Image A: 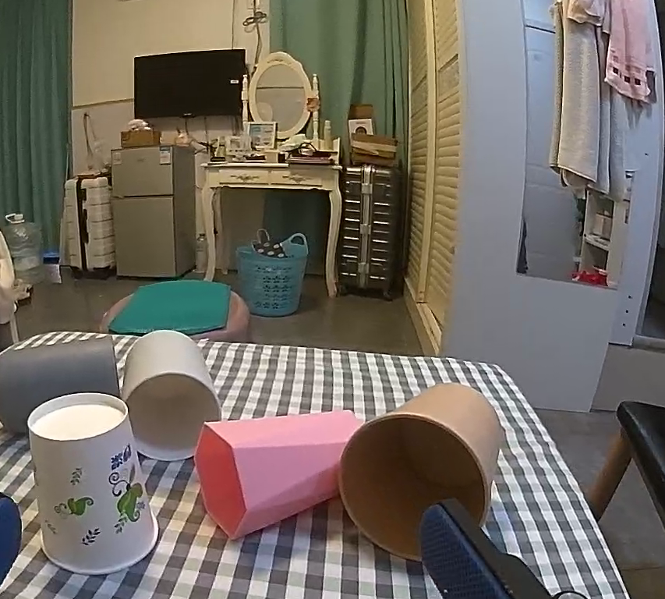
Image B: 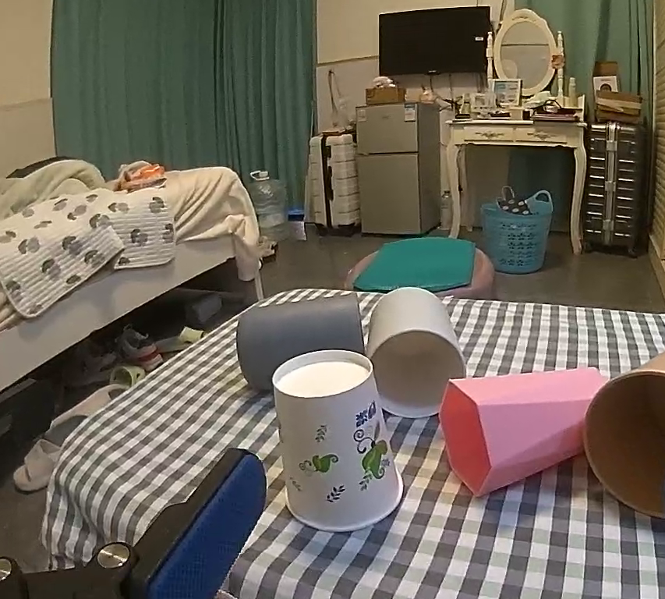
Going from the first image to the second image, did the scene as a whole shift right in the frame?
yes
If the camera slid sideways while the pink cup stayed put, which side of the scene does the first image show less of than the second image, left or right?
left
